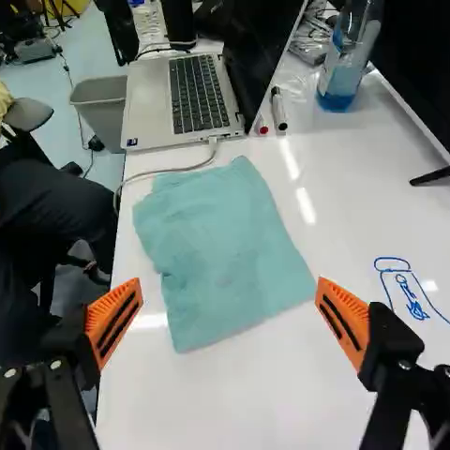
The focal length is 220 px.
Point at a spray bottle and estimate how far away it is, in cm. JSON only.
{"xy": [348, 62], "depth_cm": 36.8}
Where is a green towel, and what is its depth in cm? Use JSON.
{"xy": [222, 248], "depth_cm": 27.0}
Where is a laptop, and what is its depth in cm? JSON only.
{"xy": [187, 97], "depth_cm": 45.6}
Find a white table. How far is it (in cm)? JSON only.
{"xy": [226, 412], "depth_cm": 21.5}
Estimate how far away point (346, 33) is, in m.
0.345
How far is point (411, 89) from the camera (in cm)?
36.0
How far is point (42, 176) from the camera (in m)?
0.563
